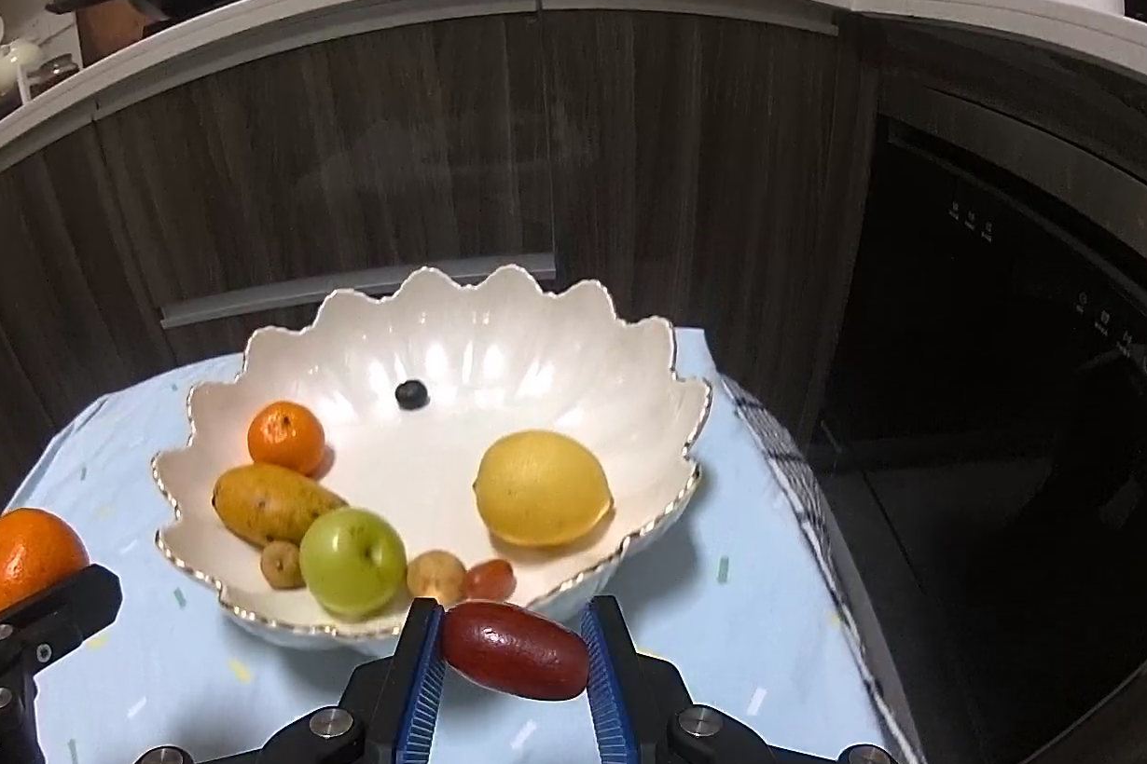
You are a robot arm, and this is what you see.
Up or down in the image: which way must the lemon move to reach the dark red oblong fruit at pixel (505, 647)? down
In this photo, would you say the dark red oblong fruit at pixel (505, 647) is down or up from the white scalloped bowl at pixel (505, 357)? down
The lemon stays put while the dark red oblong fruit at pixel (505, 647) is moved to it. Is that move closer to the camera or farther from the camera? farther
